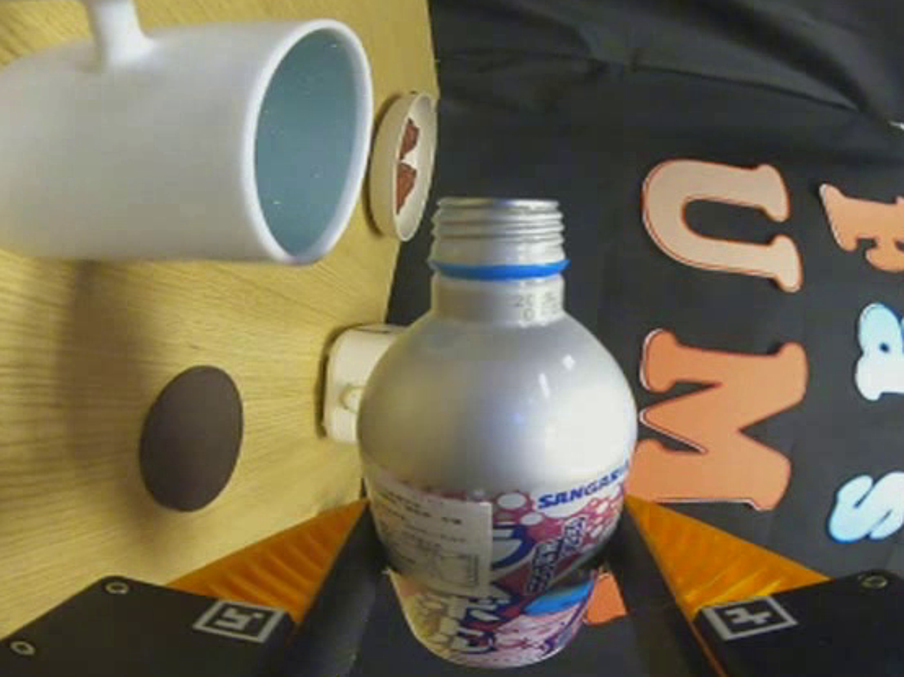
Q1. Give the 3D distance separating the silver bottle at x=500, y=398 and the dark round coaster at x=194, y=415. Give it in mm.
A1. ~229 mm.

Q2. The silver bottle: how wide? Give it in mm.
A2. ~60 mm.

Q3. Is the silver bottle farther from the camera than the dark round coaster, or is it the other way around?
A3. The dark round coaster.

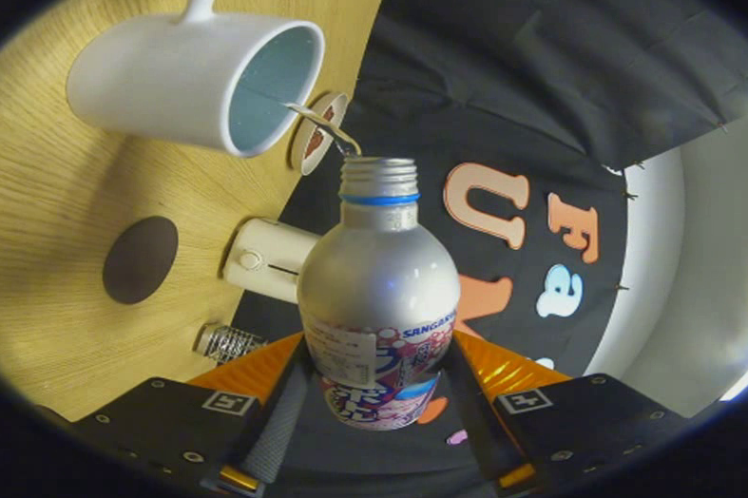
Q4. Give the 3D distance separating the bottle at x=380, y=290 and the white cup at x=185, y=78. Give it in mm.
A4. ~96 mm.

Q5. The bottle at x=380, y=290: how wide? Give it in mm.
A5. ~60 mm.

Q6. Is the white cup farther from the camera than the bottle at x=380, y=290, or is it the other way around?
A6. The bottle.

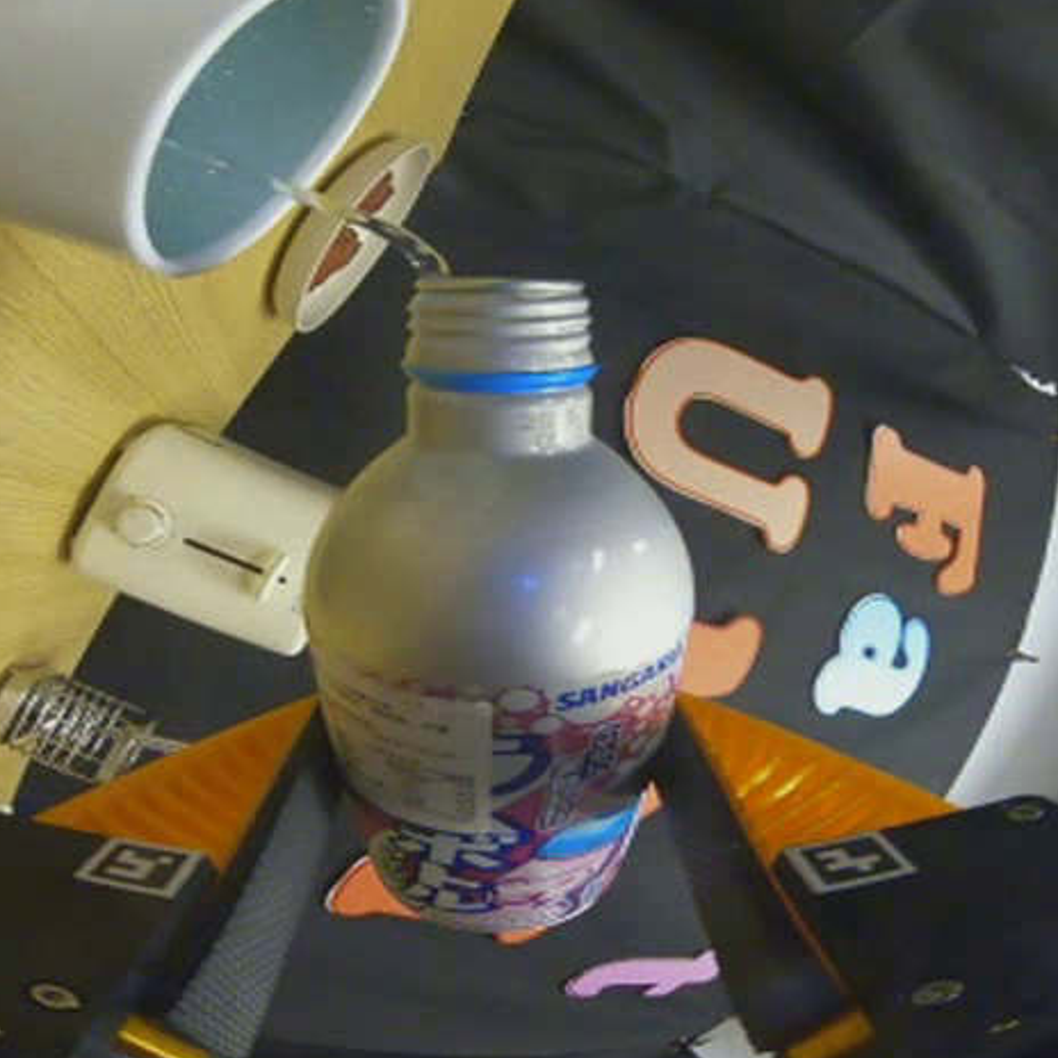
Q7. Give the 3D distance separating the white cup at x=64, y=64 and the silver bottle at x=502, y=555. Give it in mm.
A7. ~93 mm.

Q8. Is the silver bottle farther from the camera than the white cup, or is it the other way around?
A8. The silver bottle.

